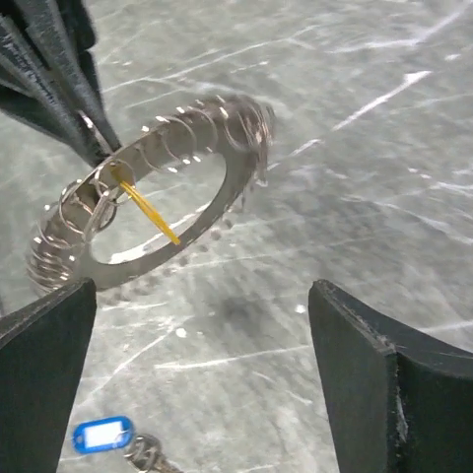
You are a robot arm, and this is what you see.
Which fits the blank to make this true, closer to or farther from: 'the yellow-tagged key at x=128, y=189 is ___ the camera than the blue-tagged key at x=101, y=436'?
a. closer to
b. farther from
a
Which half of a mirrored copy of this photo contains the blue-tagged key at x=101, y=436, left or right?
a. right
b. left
a
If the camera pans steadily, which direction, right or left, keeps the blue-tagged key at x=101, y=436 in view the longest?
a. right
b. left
b
